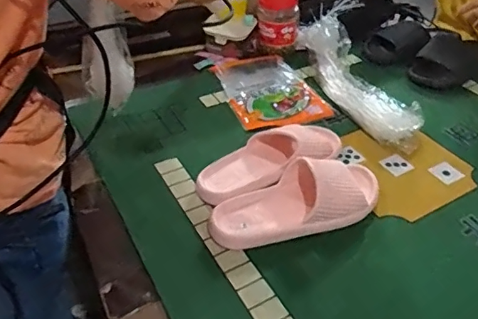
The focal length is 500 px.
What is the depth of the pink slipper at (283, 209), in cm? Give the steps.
Edges: (209, 218), (377, 181)
Real size across the line of sight ≈ 25.4 cm
Size in the image = √((377 - 209)² + (218 - 181)²) = 172 px
Depth = focal length · real size / size in the image = 500 · 25.4 / 172 = 73.8 cm
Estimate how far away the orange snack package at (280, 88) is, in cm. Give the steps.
Edges: (212, 68), (333, 115)
Real size across the line of sight ≈ 27.1 cm
Size in the image = √((333 - 212)² + (115 - 68)²) = 130 px
Depth = focal length · real size / size in the image = 500 · 27.1 / 130 = 104.2 cm
